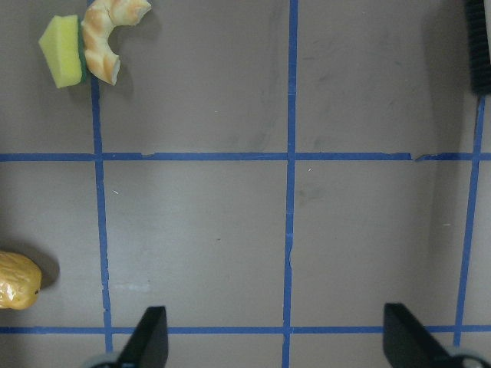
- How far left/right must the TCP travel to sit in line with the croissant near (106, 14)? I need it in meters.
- Left: 0.172 meters.
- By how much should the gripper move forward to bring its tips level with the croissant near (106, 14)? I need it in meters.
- 0.262 meters.
